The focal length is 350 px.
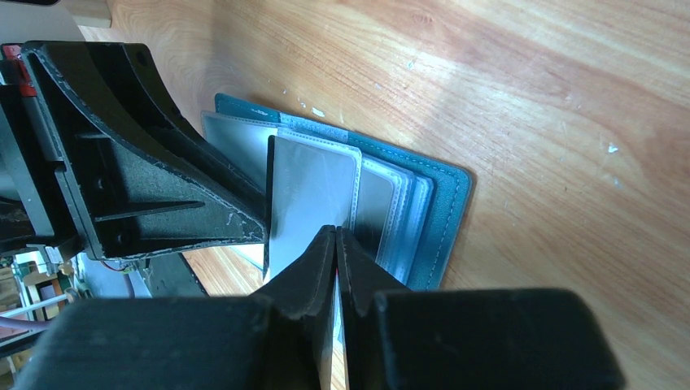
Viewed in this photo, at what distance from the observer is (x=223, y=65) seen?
217 millimetres

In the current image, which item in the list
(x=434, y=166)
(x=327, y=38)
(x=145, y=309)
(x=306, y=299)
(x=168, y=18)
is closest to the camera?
(x=145, y=309)

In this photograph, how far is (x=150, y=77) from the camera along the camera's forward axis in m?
0.182

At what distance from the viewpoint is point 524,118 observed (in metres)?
0.106

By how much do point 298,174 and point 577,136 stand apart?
0.110 meters

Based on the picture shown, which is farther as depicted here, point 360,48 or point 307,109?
point 307,109

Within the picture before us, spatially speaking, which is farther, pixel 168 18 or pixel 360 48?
pixel 168 18

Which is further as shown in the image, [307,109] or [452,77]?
[307,109]

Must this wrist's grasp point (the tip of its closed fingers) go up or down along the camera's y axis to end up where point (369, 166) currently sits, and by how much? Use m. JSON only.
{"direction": "up", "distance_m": 0.028}

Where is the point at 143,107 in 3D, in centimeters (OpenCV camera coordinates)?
(-10.0, -4.3, 17.4)

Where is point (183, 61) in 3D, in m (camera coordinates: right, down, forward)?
(-0.116, -0.097, 0.254)

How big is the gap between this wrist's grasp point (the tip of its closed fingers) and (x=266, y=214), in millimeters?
46

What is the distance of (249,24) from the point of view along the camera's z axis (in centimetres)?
19.0

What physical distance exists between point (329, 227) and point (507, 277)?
0.068m

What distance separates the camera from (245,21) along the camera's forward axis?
0.634ft

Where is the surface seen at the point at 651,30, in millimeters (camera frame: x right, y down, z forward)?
(74, -39, 83)

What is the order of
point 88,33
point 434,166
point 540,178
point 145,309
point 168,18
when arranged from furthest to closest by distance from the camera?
1. point 88,33
2. point 168,18
3. point 434,166
4. point 540,178
5. point 145,309

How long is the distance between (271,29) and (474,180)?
0.423ft

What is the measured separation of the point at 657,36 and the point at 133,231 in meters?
0.213

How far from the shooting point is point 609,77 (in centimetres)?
9.0

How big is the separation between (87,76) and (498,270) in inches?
7.06

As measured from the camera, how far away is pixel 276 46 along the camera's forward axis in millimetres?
179

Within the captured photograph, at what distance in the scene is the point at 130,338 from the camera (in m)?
0.032

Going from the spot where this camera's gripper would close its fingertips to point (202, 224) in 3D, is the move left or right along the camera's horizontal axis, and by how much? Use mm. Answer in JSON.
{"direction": "left", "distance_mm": 63}

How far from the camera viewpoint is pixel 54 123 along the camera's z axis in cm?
14.3

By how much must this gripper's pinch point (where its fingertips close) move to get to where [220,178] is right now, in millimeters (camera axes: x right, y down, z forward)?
(-54, -25, 25)

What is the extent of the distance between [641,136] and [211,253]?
278 mm
